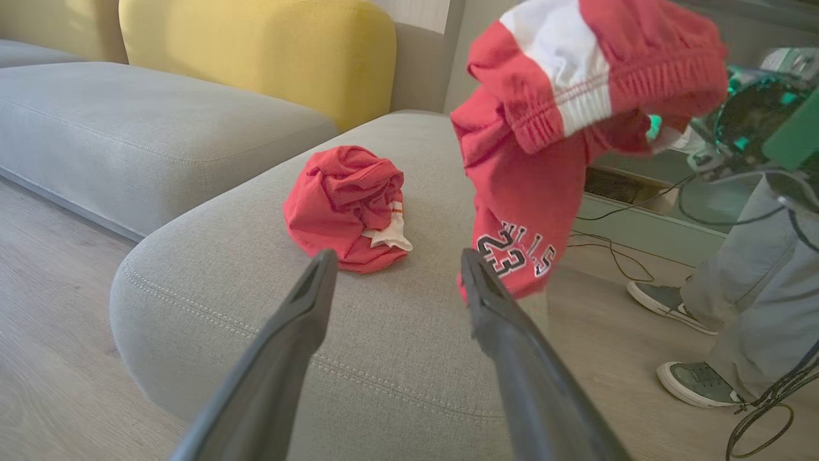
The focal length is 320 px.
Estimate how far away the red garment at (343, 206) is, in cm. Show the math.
Physical size ≈ 13.8 cm
Edges: (340, 147), (347, 269)
Size in pixels = √((347 - 340)² + (269 - 147)²) = 122 px
Distance = focal length × physical size / size in pixels = 320 × 13.8 / 122 = 36.2 cm
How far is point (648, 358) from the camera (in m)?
0.812
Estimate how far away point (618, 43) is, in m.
0.124
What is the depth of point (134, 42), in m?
1.255
